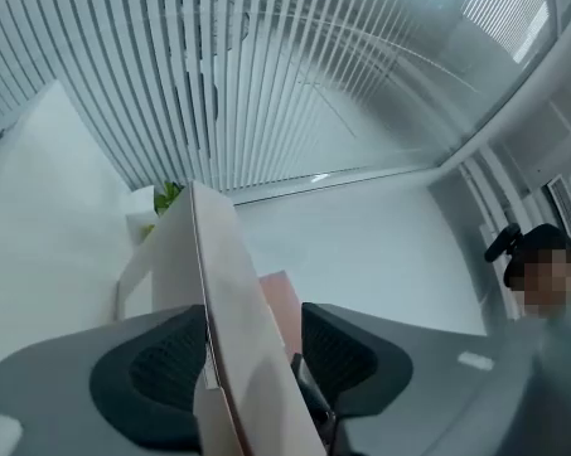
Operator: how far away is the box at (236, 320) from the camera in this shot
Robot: 10.2 cm.
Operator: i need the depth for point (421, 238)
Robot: 123.6 cm.
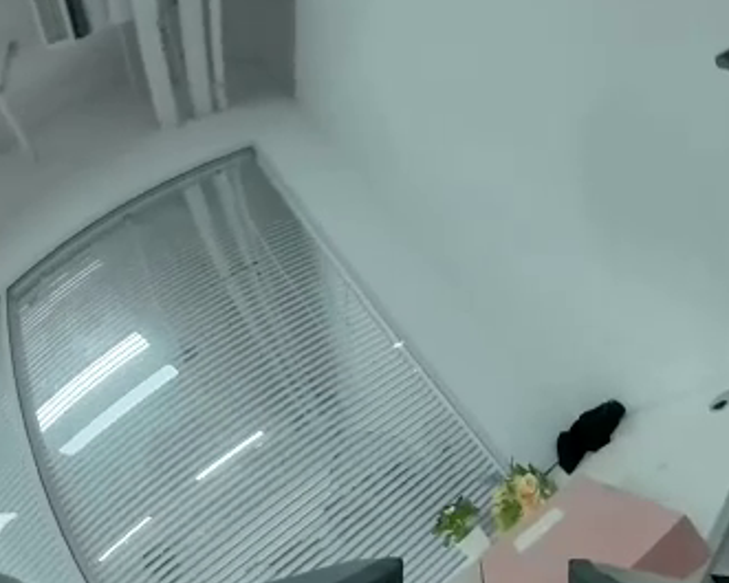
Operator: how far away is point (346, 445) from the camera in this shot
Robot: 81.8 cm.
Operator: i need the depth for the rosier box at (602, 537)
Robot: 22.5 cm.
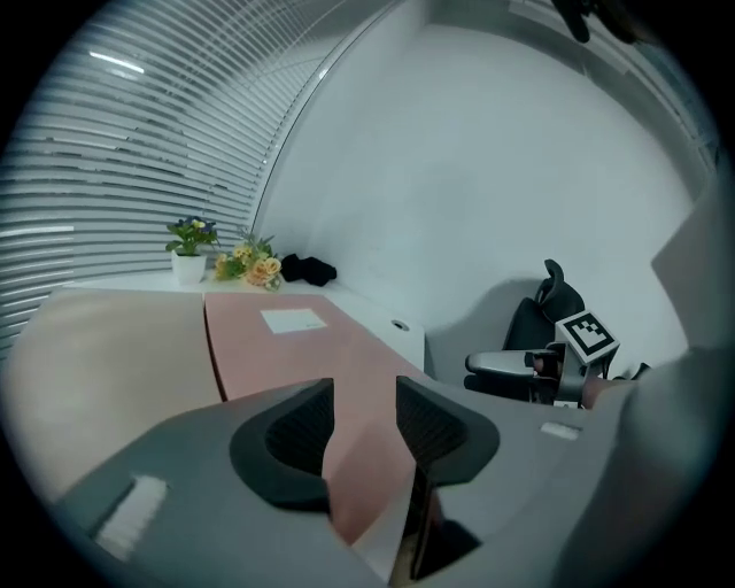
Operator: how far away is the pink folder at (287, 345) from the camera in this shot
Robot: 18.9 cm.
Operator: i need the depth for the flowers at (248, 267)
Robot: 39.6 cm.
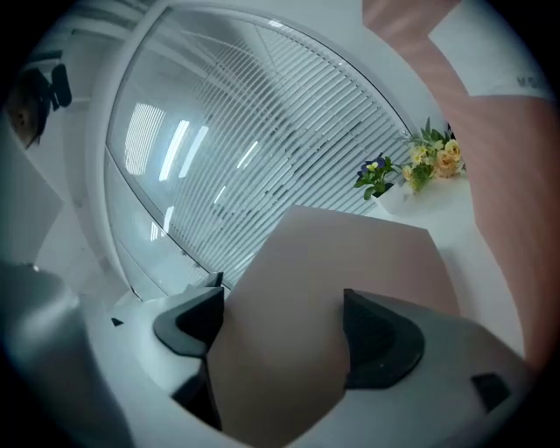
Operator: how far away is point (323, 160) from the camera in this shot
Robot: 38.2 cm.
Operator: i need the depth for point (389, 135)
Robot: 30.2 cm.
